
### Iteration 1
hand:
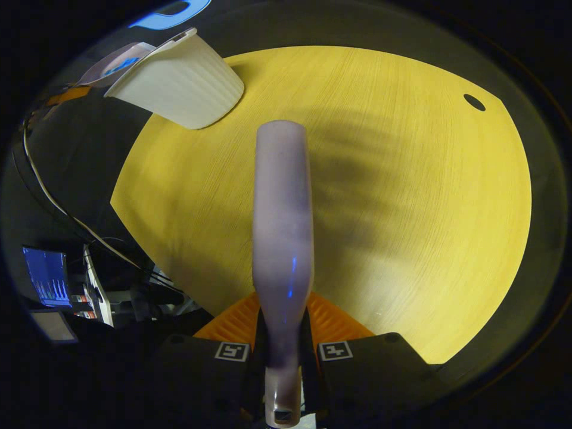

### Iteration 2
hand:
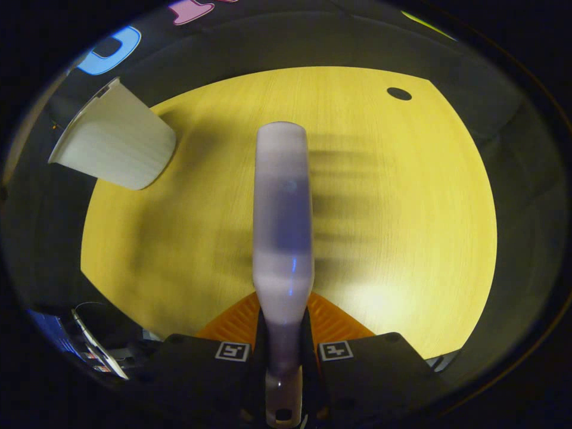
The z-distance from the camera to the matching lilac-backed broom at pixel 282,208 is ten centimetres.
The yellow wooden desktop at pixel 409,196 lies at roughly fifteen centimetres from the camera.
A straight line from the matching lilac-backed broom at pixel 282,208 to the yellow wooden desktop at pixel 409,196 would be thirteen centimetres long.
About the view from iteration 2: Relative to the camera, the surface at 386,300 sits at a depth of fourteen centimetres.
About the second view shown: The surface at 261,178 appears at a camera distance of eleven centimetres.
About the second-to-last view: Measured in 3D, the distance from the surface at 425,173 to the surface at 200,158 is thirty centimetres.
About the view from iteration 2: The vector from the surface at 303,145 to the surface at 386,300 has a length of sixteen centimetres.
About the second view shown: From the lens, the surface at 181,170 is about twenty-two centimetres away.
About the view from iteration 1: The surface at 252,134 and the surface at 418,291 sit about thirty centimetres from each other.
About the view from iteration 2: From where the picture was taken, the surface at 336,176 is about seventeen centimetres away.
